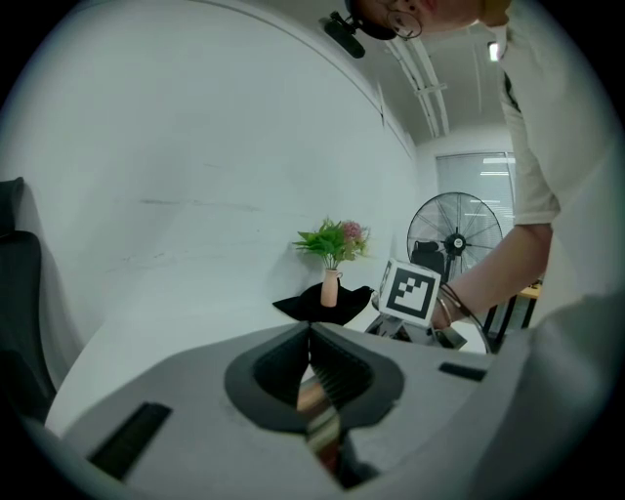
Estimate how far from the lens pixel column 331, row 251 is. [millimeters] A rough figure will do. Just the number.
462
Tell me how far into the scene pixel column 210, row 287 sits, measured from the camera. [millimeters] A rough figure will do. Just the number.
356
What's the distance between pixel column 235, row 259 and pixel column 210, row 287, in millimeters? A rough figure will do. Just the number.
108
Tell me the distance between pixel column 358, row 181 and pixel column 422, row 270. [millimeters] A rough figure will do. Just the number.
745
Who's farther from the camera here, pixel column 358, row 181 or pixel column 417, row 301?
pixel column 358, row 181
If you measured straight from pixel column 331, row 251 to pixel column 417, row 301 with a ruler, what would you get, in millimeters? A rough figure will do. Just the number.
325
